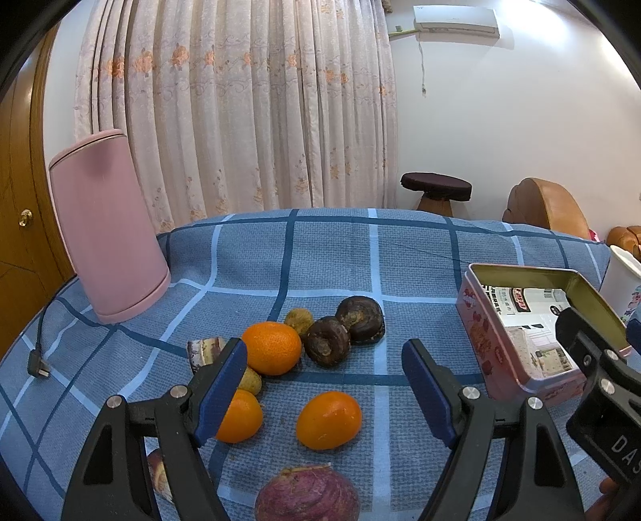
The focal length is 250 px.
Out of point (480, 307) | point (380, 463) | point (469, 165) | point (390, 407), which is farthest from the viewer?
point (469, 165)

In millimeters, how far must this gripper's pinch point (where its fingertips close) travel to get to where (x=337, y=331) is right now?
53

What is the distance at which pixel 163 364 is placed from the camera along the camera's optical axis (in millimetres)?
183

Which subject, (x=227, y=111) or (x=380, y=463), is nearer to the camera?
(x=380, y=463)

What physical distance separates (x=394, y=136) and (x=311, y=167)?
1.274m

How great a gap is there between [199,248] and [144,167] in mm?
684

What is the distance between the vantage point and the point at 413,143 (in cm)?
211.0

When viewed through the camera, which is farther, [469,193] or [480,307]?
[469,193]

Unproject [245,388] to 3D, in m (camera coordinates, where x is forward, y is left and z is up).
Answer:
(0.151, 0.053, -0.077)

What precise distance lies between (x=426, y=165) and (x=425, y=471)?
2595 millimetres

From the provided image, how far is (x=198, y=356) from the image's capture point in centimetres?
16.1

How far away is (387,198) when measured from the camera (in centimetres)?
233.0

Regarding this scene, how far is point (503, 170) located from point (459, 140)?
0.517 m

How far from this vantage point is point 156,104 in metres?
0.595

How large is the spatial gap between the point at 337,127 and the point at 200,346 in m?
1.663

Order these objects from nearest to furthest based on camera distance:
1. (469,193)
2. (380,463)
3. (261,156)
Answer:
(380,463), (261,156), (469,193)

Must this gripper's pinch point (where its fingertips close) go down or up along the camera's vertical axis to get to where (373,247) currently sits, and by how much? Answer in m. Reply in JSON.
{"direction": "up", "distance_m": 0.069}

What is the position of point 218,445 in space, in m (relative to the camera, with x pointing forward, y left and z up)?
(0.126, 0.070, -0.114)

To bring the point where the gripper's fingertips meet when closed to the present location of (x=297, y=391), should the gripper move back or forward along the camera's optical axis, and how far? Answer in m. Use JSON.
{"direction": "forward", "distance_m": 0.038}

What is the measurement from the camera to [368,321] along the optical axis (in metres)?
0.197

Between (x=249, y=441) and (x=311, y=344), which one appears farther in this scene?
(x=311, y=344)

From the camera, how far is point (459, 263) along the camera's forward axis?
27.2 centimetres

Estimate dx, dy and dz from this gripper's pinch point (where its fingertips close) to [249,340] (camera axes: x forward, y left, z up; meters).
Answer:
(0.040, 0.053, -0.013)

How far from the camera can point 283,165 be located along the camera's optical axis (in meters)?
1.232

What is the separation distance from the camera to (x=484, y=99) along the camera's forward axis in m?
1.455

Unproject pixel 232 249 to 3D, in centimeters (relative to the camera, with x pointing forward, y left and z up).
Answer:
(30.6, 11.8, 3.4)

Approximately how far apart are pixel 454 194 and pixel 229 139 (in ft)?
5.448
